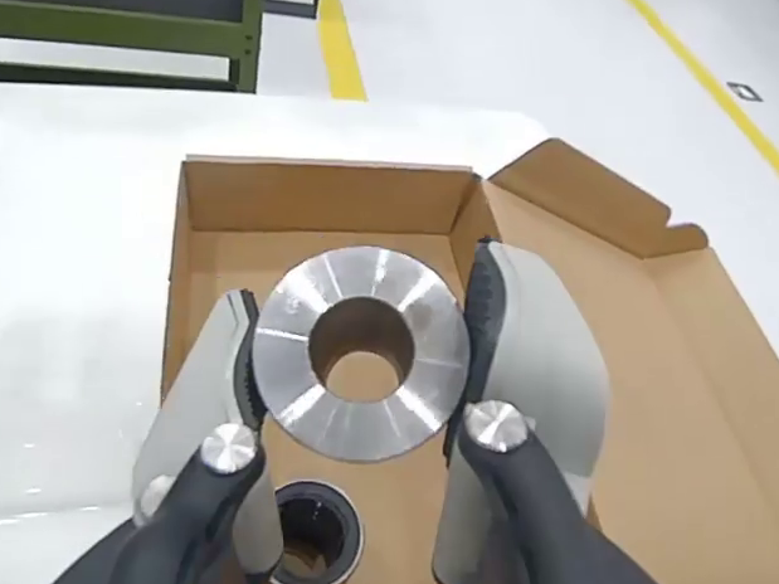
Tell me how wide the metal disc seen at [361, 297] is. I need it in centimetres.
The true width of the metal disc seen at [361, 297] is 4.0 cm.

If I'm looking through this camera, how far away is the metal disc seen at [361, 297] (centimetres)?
The distance between the lens and the metal disc seen at [361, 297] is 11.5 cm.

